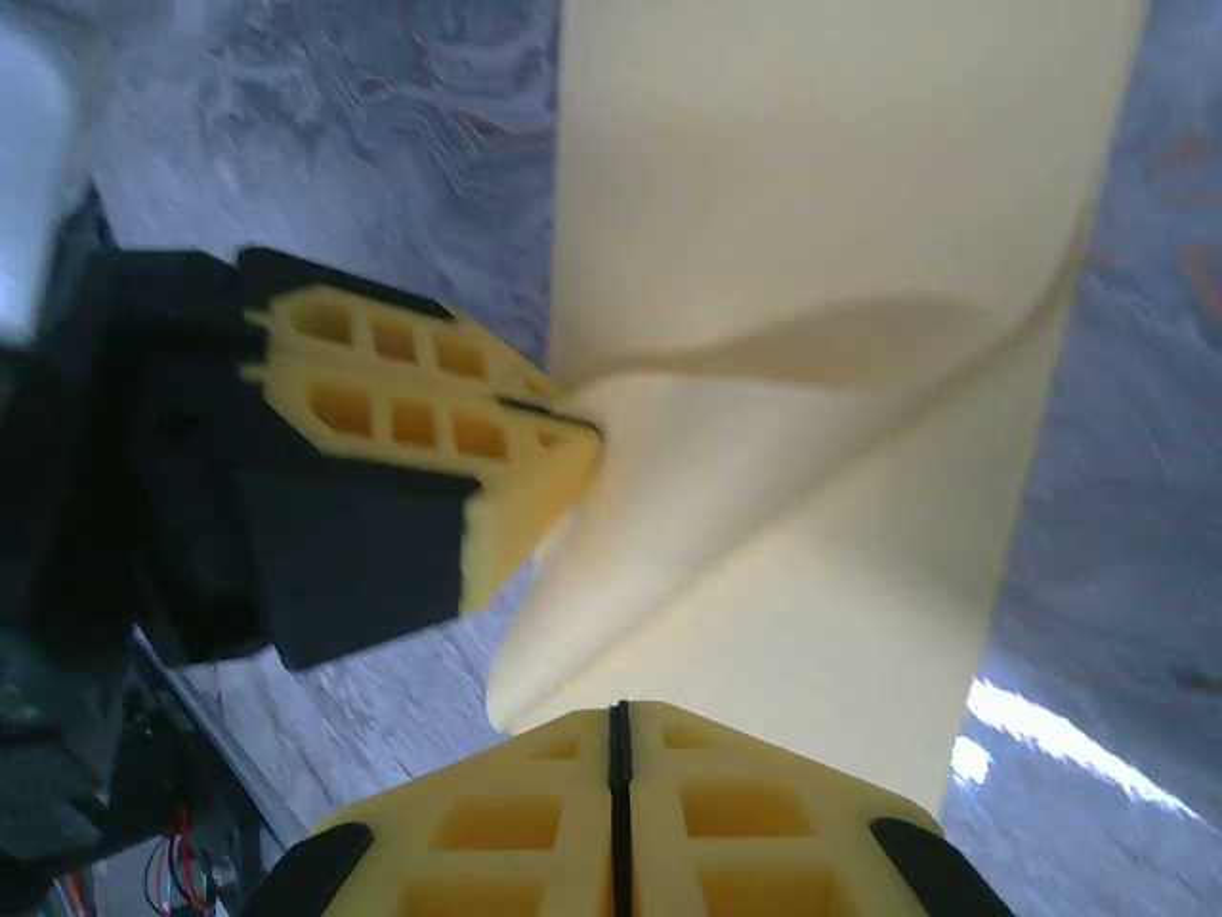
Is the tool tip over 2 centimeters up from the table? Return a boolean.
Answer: true
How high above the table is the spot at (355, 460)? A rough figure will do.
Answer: 6 centimeters
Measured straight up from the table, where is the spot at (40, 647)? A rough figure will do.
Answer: 10 centimeters
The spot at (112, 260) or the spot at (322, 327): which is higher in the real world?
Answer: the spot at (112, 260)
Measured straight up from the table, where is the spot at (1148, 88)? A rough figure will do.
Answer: 0 centimeters
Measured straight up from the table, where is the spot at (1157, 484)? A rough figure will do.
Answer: 0 centimeters
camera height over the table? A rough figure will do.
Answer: 11 centimeters
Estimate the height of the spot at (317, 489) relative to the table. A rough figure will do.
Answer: 6 centimeters
